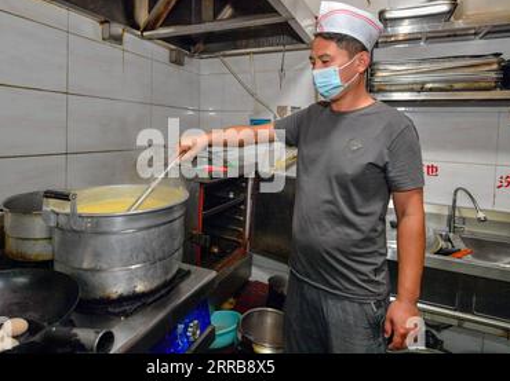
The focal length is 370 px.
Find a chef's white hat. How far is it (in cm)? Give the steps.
Position in the image: (349, 22)
Opposite edges: (319, 11), (379, 33)
Size in the image = √((379 - 319)² + (33 - 11)²) = 64 px
Physical size ≈ 23.3 cm
Distance = focal length × physical size / size in the image = 370 × 23.3 / 64 = 134.7 cm
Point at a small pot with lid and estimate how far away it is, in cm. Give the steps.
Position in the image: (26, 229)
Opposite edges: (18, 194), (33, 260)
Size in the image = √((33 - 18)² + (260 - 194)²) = 68 px
Physical size ≈ 22.5 cm
Distance = focal length × physical size / size in the image = 370 × 22.5 / 68 = 122.4 cm
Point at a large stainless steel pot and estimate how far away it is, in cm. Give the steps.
Position in the image: (116, 240)
Opposite edges: (54, 238), (182, 242)
Size in the image = √((182 - 54)² + (242 - 238)²) = 128 px
Physical size ≈ 36.4 cm
Distance = focal length × physical size / size in the image = 370 × 36.4 / 128 = 105.2 cm
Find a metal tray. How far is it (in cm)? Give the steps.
Position in the image: (421, 13)
Opposite edges: (381, 21), (456, 4)
Size in the image = √((456 - 381)² + (21 - 4)²) = 77 px
Physical size ≈ 39.2 cm
Distance = focal length × physical size / size in the image = 370 × 39.2 / 77 = 188.4 cm
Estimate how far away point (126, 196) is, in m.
1.369
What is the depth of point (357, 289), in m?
1.302
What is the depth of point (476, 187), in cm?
214.6
